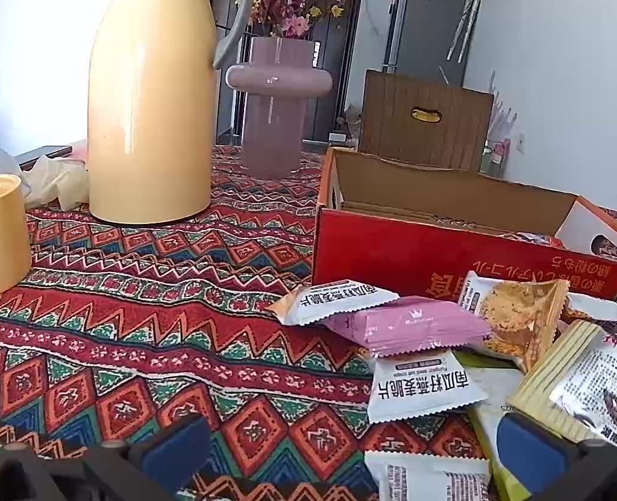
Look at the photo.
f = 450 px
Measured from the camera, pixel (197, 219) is 0.462 m away.
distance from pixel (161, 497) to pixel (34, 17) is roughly 3.419 m
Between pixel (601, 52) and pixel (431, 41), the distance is 1.769 m.
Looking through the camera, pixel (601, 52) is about 1.264 m away.
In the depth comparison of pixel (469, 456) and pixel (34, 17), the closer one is pixel (469, 456).
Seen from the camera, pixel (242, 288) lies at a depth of 0.339 m.
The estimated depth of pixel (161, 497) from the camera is 0.069 m.
